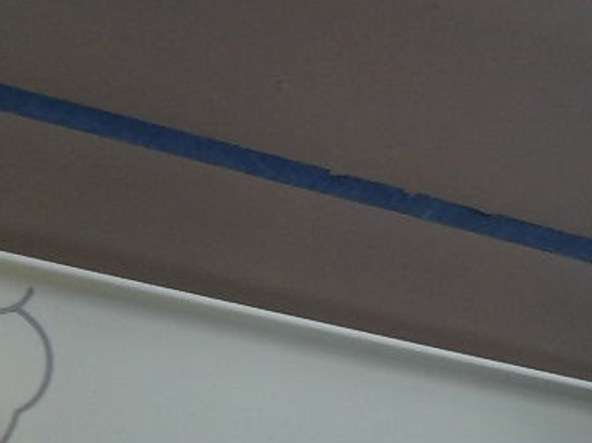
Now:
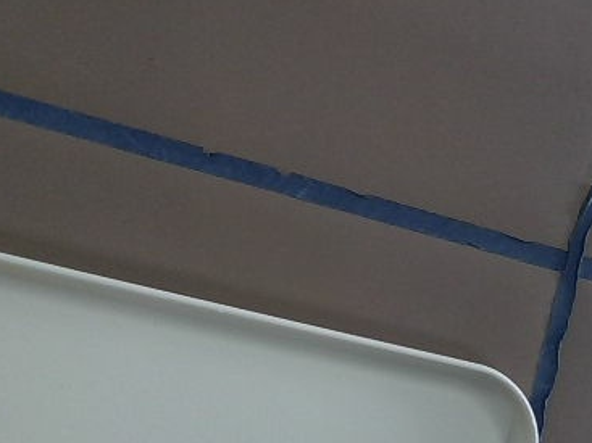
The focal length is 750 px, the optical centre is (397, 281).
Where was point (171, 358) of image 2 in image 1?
[301, 383]
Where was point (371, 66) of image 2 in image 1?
[495, 82]
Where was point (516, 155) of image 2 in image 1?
out of view
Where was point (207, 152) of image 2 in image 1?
[332, 174]
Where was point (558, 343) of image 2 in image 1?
out of view
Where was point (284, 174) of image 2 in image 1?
[409, 195]
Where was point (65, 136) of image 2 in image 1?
[193, 161]
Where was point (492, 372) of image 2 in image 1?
out of view
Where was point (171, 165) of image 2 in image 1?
[298, 188]
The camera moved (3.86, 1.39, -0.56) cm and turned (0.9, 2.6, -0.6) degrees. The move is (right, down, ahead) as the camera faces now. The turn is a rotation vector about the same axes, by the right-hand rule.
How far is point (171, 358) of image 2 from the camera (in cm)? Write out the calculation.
In image 1: (301, 383)
Lens distortion: small
Without the rotation = (301, 383) rotated by (-0.9, -2.6, 0.6) degrees = (265, 395)
Parallax in x = 265 - 171 = 94 px
Pixels from centre = 265 - 397 = -132 px
Depth = (focal length * move right - pixels from centre * move ahead) / parallax = (750 * 3.86 - (-132) * (-0.56)) / 94 = (2895 - 73.92) / 94 = 2821.08 / 94 = 30.0 cm
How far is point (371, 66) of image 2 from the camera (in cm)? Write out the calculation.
In image 1: (495, 82)
Lens distortion: small
Without the rotation = (495, 82) rotated by (-0.9, -2.6, 0.6) degrees = (462, 96)
Parallax in x = 462 - 371 = 91 px
Pixels from centre = 462 - 397 = 65 px
Depth = (focal length * move right - pixels from centre * move ahead) / parallax = (750 * 3.86 - 65 * (-0.56)) / 91 = (2895 - (-36.4)) / 91 = 2931.4 / 91 = 32.2 cm
